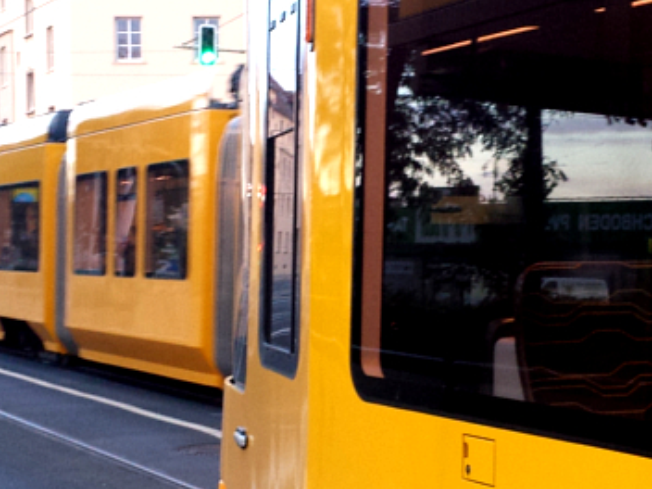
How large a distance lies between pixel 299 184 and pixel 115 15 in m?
47.2

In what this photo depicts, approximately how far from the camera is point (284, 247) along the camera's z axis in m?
4.54

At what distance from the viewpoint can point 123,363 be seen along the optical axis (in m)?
16.7

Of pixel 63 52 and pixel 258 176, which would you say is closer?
pixel 258 176

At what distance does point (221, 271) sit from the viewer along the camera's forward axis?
13.4m

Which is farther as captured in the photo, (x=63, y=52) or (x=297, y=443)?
(x=63, y=52)

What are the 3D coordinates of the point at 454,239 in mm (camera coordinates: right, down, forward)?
(297, -10, 3392)

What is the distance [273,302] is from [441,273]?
4.35 feet

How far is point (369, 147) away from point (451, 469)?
2.86ft

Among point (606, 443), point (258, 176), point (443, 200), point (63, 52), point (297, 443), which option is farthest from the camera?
point (63, 52)

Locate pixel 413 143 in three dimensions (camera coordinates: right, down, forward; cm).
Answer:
(21, -24, 354)

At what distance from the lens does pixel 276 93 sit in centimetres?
468

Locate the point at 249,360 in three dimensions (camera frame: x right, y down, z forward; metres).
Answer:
(-0.27, 0.40, 5.09)

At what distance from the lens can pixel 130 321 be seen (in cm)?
1572

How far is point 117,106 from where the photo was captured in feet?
52.9

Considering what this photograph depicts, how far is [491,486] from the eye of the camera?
3111 mm

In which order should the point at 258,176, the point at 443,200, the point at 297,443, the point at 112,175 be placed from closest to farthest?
the point at 443,200 < the point at 297,443 < the point at 258,176 < the point at 112,175

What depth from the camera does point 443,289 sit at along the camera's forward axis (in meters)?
3.42

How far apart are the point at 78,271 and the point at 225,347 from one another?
11811 millimetres

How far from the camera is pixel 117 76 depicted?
1981 inches

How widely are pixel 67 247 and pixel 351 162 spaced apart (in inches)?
569

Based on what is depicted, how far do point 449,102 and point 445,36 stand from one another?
15cm

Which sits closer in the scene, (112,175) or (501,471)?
(501,471)
